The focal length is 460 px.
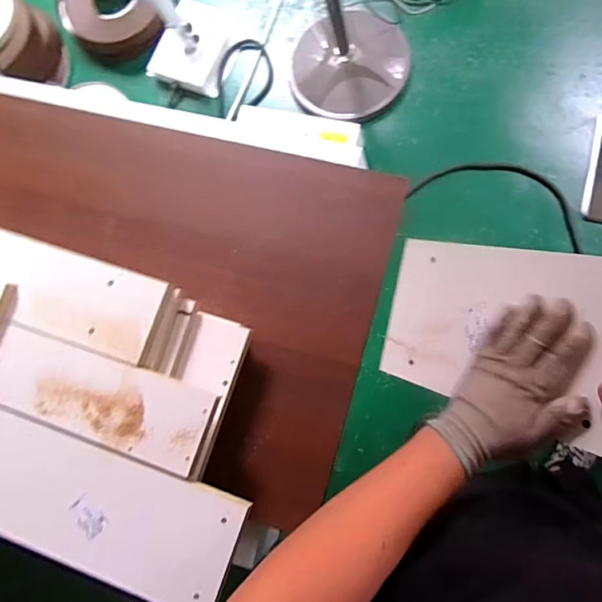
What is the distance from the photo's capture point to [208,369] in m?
0.72

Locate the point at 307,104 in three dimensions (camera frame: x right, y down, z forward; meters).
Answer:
(0.039, -0.676, 1.610)

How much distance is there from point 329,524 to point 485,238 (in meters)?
1.26

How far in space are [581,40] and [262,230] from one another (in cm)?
145.3

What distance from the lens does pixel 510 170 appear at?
4.514 feet

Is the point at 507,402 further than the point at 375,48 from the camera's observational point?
No

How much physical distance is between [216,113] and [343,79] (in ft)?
1.64

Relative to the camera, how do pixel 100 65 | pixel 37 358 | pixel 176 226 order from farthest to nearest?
pixel 100 65, pixel 176 226, pixel 37 358

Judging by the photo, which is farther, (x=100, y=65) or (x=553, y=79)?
(x=100, y=65)

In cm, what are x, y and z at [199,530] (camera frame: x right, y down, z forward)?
(-12.0, 29.1, 61.2)

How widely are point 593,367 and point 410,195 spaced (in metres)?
1.14

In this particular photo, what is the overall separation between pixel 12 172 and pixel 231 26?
1179 millimetres

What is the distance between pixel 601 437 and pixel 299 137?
3.932 feet

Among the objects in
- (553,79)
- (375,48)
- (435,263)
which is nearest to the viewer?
(435,263)

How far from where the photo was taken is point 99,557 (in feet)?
2.09

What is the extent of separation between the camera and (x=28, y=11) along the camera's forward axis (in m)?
1.87

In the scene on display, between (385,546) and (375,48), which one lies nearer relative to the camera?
(385,546)

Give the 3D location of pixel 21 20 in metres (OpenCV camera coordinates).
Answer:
(-0.973, -1.008, 1.869)

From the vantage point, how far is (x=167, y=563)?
0.62 metres

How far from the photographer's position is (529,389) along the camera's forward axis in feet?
1.33

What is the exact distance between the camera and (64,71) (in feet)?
6.38

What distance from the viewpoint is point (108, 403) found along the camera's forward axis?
0.67 meters

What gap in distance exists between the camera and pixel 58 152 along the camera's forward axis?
0.92m
